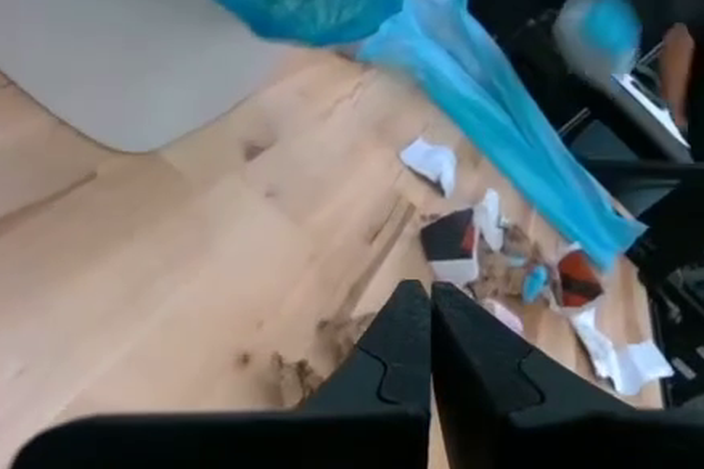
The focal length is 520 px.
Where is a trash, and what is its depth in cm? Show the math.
Location: (431, 159)
Edges: (412, 145), (454, 177)
Apparent size = √((454 − 412)² + (177 − 145)²) = 53 px
Real size ≈ 5.8 cm
Distance from the camera = focal length × real size / apparent size = 520 × 5.8 / 53 = 56.9 cm
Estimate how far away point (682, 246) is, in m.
0.79
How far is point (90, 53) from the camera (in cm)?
28.0
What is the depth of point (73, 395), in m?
0.23
